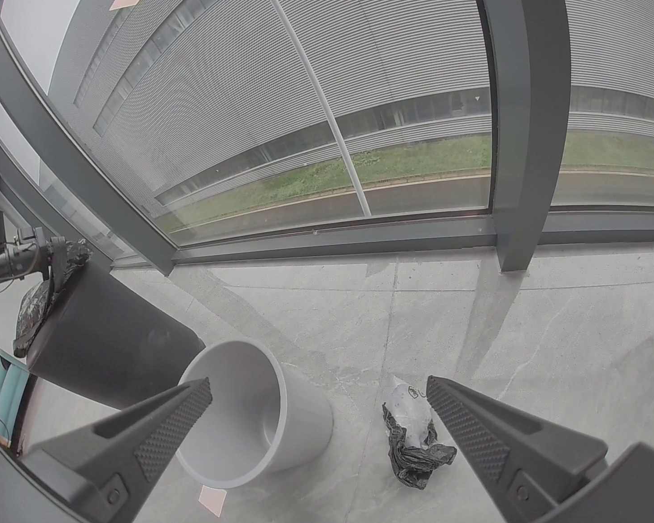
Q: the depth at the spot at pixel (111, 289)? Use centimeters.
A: 41.0 centimeters
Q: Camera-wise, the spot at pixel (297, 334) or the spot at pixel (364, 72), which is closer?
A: the spot at pixel (364, 72)
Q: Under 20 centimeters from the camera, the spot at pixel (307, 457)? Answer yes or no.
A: no
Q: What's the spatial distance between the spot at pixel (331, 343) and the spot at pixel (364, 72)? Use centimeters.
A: 58.7 centimeters
